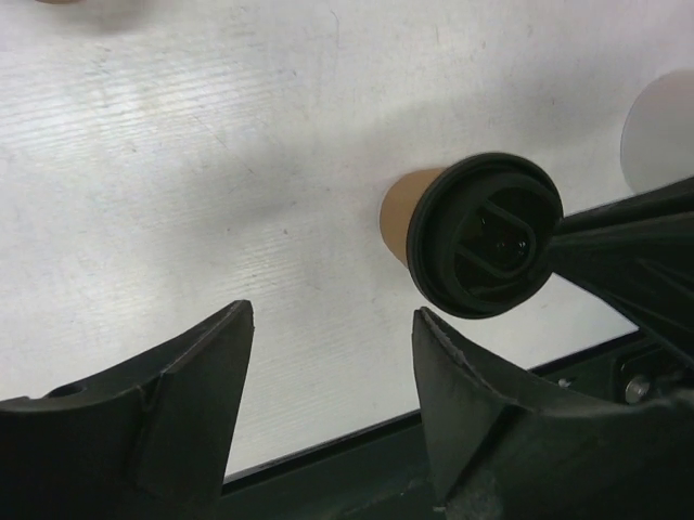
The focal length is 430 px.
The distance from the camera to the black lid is 20.8cm.
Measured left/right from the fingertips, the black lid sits 7.2cm to the right.
